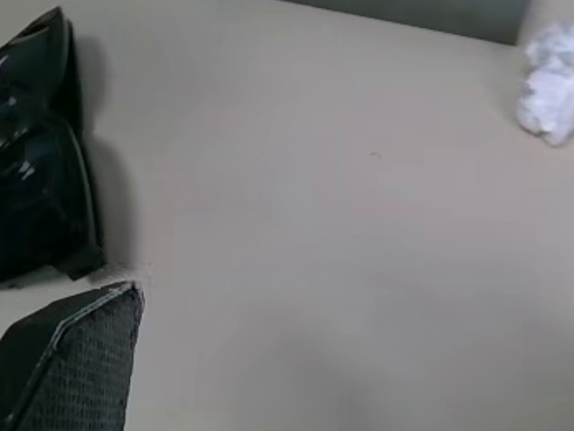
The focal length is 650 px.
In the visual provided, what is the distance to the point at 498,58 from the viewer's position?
0.959 feet

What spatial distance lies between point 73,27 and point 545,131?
21.8 centimetres

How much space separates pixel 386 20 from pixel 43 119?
0.163 m

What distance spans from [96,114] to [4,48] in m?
0.048

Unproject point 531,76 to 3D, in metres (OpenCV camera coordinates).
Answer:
(0.093, -0.052, 0.247)

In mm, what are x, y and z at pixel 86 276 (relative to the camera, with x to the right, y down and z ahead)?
(-65, 20, 212)

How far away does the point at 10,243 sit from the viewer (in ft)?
0.681

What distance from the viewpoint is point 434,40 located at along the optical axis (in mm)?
302

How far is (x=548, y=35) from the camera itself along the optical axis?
9.88 inches

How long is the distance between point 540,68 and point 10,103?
0.200m

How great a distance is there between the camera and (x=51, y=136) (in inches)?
8.96

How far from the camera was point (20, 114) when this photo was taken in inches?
9.57

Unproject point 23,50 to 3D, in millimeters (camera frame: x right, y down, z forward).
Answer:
(-105, -66, 267)

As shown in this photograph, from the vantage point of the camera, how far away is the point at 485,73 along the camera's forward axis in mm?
284

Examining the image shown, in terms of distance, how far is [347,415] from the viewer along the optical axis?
0.568ft

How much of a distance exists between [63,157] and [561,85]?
18.0cm

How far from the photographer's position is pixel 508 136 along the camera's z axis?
0.256 m
